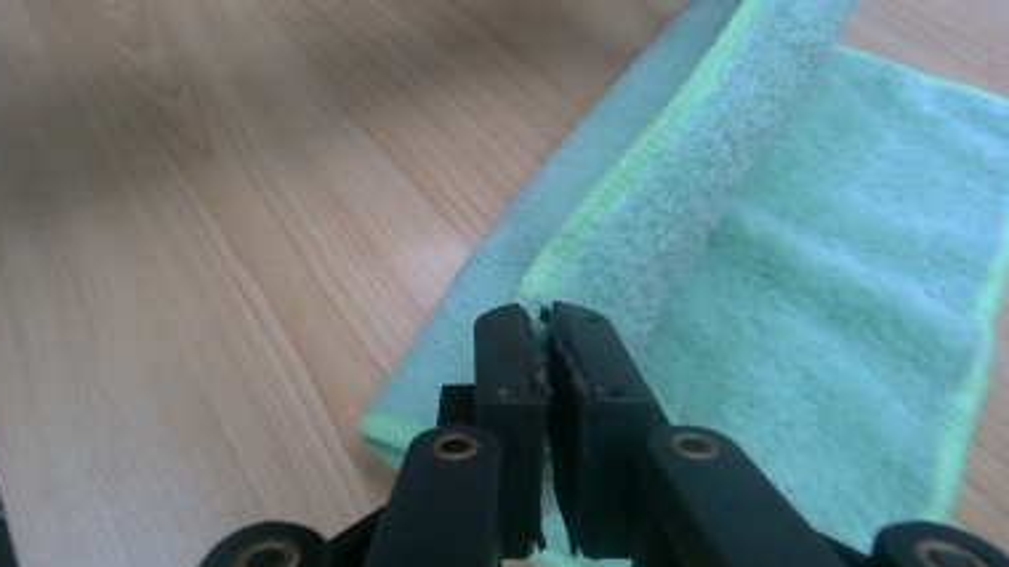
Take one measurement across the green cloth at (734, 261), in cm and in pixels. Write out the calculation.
Actual size: about 15.6 cm
Endpoints: (516, 204), (992, 329)
Apparent size = sqrt((992 - 516)^2 + (329 - 204)^2) = 492 px
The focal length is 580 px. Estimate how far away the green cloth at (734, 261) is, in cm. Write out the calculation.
Distance from the camera = focal length * actual size / apparent size = 580 * 15.6 / 492 = 18.4 cm
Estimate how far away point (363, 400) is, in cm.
17.4
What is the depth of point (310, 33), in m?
0.260
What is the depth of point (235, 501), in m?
0.161
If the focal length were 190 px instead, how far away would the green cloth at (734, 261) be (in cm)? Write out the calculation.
Distance from the camera = focal length * actual size / apparent size = 190 * 15.6 / 492 = 6.0 cm
